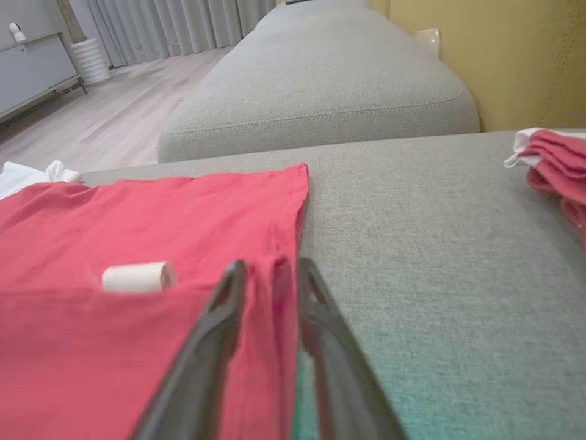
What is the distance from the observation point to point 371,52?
25.22 inches

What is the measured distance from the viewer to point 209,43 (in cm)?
336.0

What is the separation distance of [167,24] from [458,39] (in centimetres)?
362.8

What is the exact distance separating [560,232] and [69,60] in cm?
334.5

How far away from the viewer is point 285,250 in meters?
0.156

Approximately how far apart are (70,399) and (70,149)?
1877 millimetres

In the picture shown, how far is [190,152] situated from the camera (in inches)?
20.48

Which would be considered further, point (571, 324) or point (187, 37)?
point (187, 37)

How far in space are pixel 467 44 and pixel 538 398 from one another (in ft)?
2.067

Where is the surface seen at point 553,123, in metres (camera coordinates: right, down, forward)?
(0.339, -0.126, 0.418)

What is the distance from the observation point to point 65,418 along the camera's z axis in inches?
4.11

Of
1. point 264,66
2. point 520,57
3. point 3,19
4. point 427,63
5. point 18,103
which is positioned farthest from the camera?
point 3,19

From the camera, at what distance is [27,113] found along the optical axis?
2.413 meters

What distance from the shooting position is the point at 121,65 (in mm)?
3528

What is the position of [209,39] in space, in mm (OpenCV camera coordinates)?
(-919, -1965, 3333)

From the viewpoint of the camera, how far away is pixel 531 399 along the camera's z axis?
108 millimetres

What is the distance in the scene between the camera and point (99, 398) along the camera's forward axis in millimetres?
110

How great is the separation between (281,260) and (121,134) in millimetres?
1795

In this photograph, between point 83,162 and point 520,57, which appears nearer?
point 520,57

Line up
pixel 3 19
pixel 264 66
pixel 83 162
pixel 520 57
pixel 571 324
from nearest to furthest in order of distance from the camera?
pixel 571 324 → pixel 520 57 → pixel 264 66 → pixel 83 162 → pixel 3 19

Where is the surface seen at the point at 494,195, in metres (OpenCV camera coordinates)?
(0.130, -0.015, 0.205)

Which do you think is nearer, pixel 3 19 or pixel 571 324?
pixel 571 324

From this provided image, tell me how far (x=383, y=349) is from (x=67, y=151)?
6.308 feet
